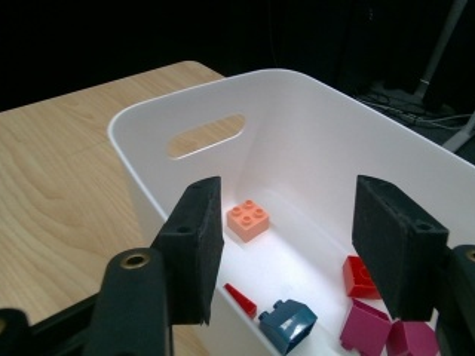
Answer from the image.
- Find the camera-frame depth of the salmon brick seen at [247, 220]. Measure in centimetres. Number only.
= 31.8
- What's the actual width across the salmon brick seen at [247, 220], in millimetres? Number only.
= 37
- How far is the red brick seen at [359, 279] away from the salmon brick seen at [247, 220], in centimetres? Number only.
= 11.6
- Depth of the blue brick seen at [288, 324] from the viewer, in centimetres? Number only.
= 24.2
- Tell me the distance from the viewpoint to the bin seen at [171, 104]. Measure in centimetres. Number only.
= 24.6
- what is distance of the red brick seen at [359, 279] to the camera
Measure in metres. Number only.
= 0.278
